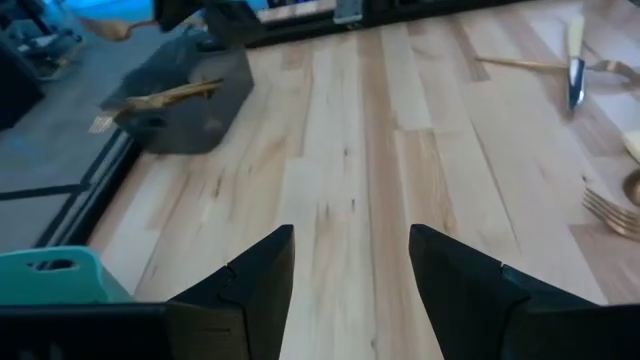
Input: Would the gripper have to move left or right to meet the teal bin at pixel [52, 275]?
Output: left
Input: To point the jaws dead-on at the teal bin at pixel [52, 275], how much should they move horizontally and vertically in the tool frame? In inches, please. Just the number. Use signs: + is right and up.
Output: -9.6, -4.5
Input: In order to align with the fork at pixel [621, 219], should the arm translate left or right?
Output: right
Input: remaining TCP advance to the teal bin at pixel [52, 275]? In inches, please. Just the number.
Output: 5.3
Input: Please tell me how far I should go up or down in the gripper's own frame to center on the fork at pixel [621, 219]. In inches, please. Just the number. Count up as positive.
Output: -2.4
